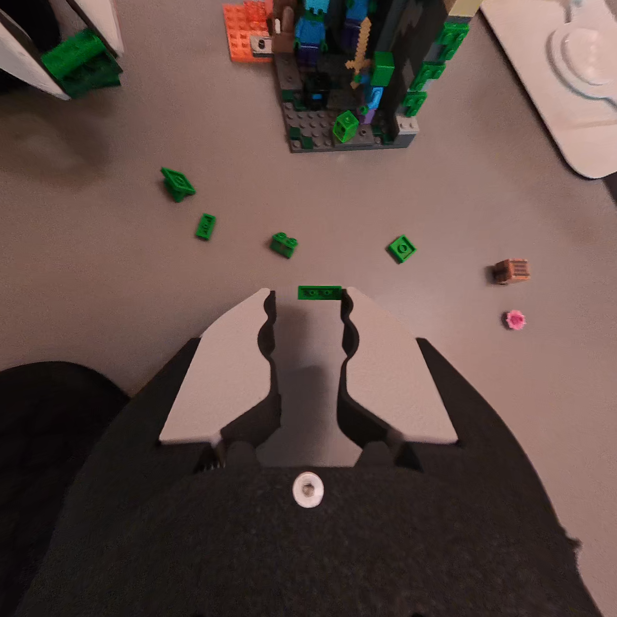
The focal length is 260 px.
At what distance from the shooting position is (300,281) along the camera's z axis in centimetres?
17.8

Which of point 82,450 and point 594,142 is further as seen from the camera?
point 594,142

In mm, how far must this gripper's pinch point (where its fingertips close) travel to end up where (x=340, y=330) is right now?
46

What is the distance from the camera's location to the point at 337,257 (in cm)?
18.6

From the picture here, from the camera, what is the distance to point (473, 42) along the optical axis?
245 millimetres

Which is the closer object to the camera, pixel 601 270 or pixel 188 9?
pixel 188 9

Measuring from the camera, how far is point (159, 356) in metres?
0.156

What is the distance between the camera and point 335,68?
0.205 metres

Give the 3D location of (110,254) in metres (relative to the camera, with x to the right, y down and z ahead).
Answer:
(-0.123, -0.034, 0.161)

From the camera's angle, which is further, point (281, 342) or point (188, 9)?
point (188, 9)

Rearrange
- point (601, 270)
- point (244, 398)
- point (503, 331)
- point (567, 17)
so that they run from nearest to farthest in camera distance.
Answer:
point (244, 398) → point (503, 331) → point (601, 270) → point (567, 17)

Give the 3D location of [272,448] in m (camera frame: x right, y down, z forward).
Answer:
(-0.022, 0.085, 0.158)

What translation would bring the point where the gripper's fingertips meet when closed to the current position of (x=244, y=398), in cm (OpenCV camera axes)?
(-1.8, 3.4, -7.3)

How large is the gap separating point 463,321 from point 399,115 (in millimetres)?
163

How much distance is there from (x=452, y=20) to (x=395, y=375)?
19.6 centimetres

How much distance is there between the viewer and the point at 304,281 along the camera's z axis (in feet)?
0.587

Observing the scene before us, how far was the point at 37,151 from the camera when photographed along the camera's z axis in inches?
6.44

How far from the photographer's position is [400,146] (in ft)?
0.687

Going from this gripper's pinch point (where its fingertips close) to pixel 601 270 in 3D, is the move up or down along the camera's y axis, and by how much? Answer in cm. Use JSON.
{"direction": "up", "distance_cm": 2.5}

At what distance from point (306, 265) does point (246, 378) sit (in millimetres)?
117

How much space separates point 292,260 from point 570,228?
0.813ft

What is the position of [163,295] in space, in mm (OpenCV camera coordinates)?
(-91, -8, 162)

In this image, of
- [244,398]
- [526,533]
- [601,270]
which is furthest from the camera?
[601,270]

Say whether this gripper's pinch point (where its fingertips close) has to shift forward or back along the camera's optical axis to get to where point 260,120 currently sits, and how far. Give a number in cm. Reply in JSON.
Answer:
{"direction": "forward", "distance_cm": 5.0}

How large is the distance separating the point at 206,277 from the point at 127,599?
0.150 m

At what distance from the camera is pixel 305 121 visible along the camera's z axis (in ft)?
0.636

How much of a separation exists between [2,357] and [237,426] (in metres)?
0.169
